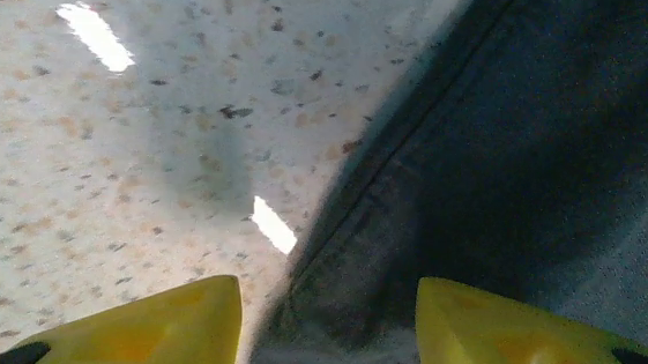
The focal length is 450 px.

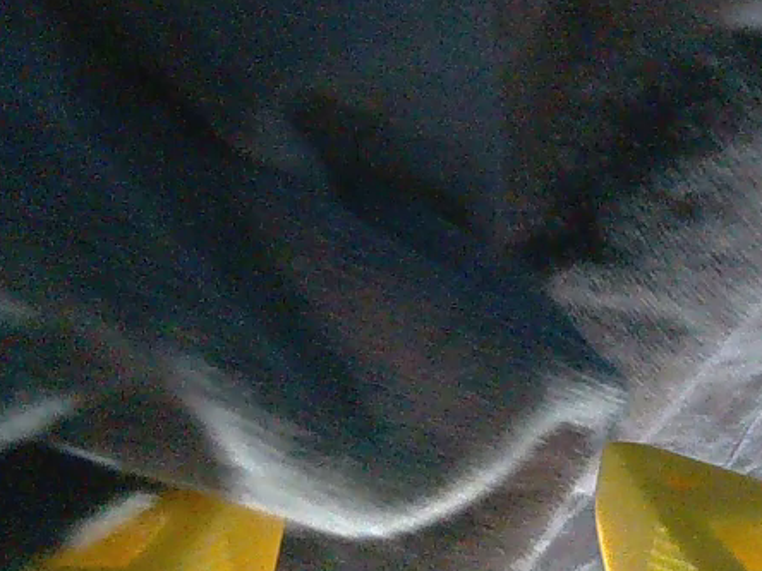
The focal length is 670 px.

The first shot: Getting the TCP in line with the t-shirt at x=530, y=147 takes four centimetres to the right and three centimetres up.
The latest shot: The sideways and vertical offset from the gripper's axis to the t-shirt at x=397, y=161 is one centimetre to the left and four centimetres up.
